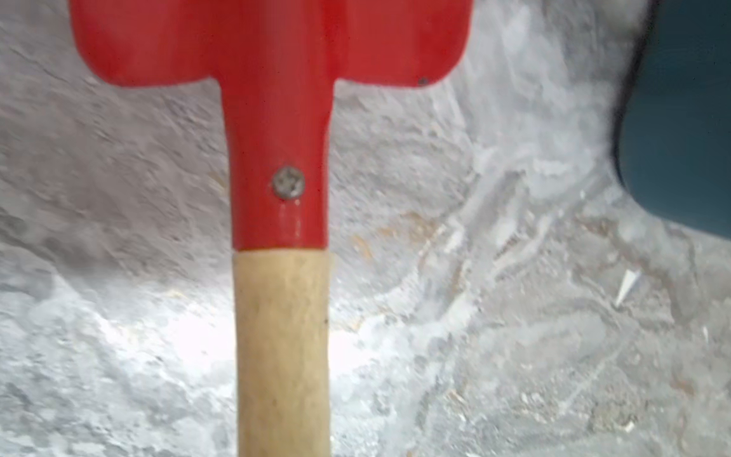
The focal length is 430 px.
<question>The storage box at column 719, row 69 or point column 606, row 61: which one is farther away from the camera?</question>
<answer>My answer is point column 606, row 61.</answer>
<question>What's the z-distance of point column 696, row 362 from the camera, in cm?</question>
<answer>28.4 cm from the camera.</answer>
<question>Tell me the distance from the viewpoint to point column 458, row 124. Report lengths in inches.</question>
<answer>I'd estimate 6.7 in.</answer>
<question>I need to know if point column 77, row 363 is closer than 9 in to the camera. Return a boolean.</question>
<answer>True</answer>
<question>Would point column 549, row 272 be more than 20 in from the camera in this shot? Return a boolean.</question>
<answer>False</answer>
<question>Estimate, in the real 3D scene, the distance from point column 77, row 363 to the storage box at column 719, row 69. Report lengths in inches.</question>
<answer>My estimate is 9.0 in.</answer>
